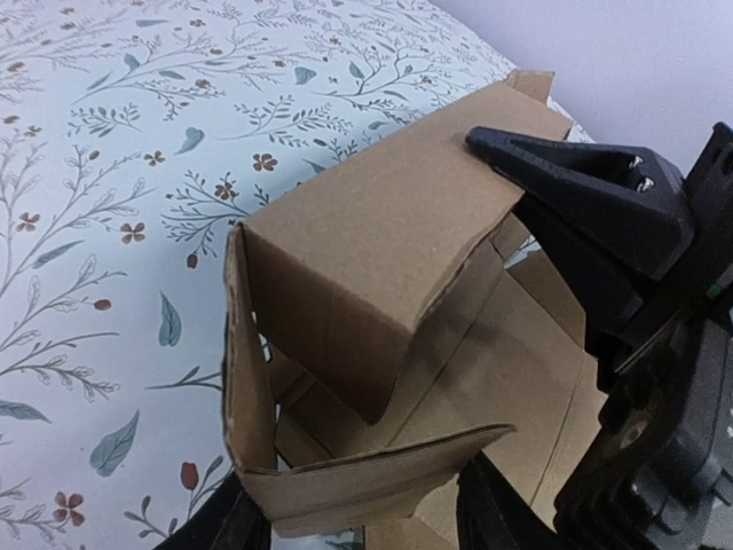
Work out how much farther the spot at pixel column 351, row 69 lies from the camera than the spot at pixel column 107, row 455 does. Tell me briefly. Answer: Roughly 21.7cm farther from the camera.
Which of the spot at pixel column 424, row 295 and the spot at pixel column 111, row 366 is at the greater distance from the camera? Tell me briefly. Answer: The spot at pixel column 111, row 366 is deeper.
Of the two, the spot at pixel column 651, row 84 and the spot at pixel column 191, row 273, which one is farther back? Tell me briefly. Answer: It's the spot at pixel column 651, row 84.
